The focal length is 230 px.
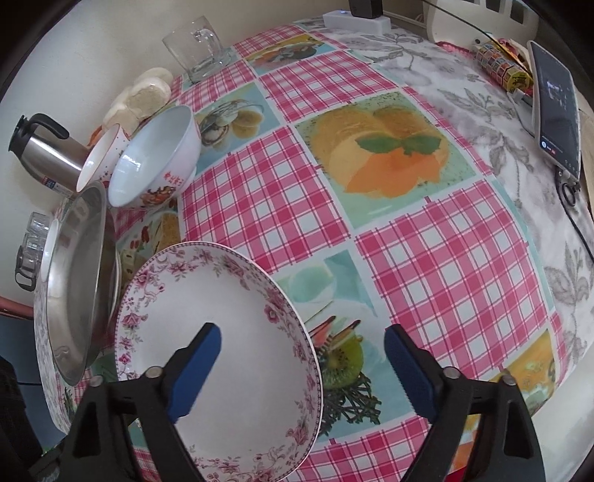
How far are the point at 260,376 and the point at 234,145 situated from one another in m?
0.197

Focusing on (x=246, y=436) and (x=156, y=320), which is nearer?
(x=246, y=436)

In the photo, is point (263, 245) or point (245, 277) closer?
point (245, 277)

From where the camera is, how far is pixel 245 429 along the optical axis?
4.83 inches

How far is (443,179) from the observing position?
0.135 meters

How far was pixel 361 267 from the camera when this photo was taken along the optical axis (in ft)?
0.447

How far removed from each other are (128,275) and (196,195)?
0.115m

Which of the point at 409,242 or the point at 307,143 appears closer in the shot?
the point at 409,242

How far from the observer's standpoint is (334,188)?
0.153 meters

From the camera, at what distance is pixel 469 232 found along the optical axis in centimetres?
12.2

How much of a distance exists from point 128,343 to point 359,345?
0.188 meters

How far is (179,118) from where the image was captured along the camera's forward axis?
0.166 metres

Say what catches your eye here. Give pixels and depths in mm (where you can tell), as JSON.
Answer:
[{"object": "table", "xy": [426, 260], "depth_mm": 126}, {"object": "floral plate", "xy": [226, 332]}]

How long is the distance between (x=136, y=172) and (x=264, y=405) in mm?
246

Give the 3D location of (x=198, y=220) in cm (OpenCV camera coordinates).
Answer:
(-8.7, -3.5, 17.9)

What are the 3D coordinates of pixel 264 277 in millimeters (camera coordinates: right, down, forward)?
(-19, 8, 117)

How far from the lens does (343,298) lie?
0.135m

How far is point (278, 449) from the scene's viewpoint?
10.7 centimetres
